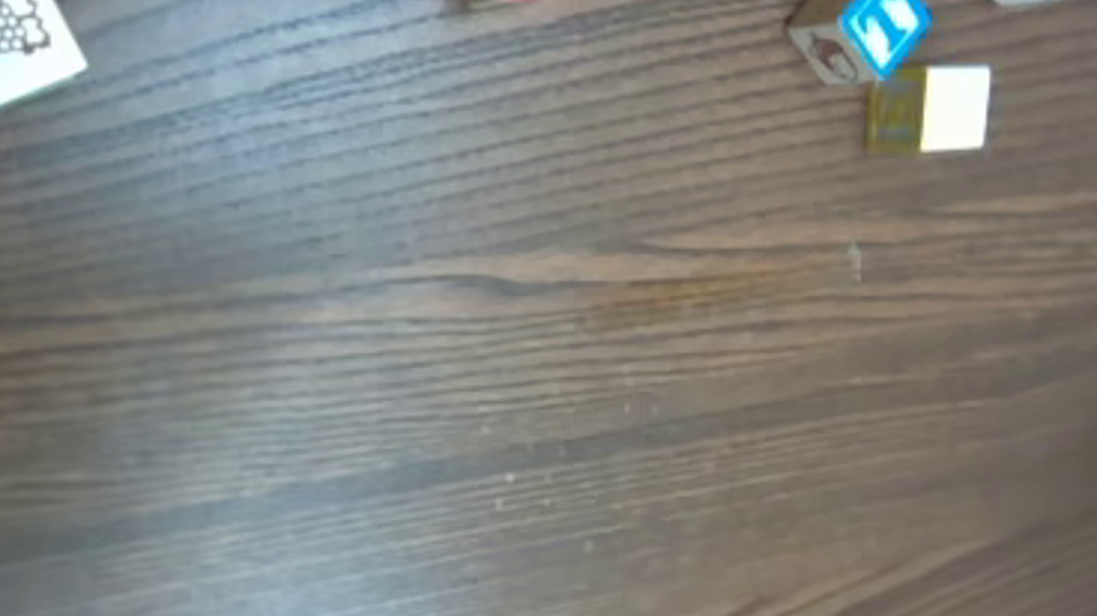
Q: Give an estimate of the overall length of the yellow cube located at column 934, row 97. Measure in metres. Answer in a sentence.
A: It's 0.043m long.
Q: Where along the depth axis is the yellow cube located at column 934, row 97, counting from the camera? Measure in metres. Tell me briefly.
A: Somewhere near 0.356m.
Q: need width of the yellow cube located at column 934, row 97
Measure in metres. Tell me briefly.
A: 0.030m wide.
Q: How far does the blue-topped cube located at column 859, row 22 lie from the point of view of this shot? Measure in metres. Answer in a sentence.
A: The blue-topped cube located at column 859, row 22 sits about 0.337m away.
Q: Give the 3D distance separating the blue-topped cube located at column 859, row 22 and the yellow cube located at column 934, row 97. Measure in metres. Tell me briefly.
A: Roughly 0.044m.
